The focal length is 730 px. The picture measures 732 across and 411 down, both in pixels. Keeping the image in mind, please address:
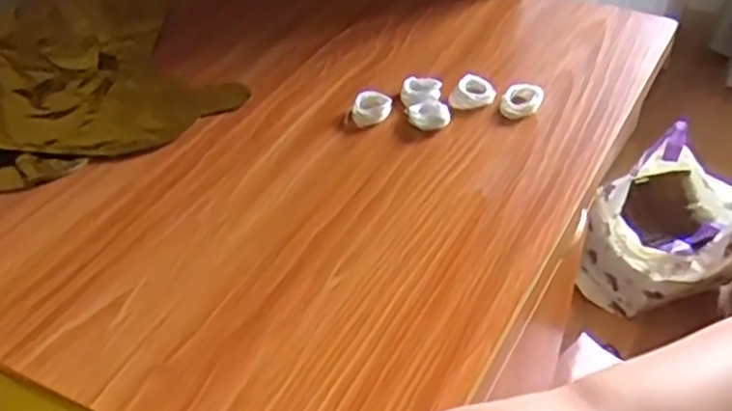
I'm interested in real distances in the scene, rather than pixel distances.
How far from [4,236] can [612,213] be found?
1.011m

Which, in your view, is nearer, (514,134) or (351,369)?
(351,369)

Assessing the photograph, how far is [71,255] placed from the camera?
44.4 cm

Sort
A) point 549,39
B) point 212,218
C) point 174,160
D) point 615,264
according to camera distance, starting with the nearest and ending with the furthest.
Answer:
point 212,218 < point 174,160 < point 549,39 < point 615,264

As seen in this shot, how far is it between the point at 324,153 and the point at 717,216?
3.439 ft

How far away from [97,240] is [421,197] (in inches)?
8.08

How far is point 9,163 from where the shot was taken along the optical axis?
506mm

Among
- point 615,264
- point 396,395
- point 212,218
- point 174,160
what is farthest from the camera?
point 615,264

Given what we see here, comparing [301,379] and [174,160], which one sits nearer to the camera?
[301,379]

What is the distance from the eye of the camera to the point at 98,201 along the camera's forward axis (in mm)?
479

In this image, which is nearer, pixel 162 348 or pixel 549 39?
pixel 162 348

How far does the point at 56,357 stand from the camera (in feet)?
1.250

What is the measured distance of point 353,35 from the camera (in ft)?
2.084

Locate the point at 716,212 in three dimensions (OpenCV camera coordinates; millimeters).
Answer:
(632, 13, 1316)

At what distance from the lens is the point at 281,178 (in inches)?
19.07

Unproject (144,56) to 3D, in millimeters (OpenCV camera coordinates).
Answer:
(-181, -122, 596)

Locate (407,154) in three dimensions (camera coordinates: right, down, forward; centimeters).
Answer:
(2.8, -3.5, 49.9)

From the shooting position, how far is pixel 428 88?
539mm

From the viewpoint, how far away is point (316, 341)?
384 mm

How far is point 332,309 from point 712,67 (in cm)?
169.8

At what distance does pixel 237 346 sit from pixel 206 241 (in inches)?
3.33

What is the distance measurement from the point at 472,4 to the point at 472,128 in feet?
0.643

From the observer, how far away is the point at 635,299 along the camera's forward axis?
128.6cm
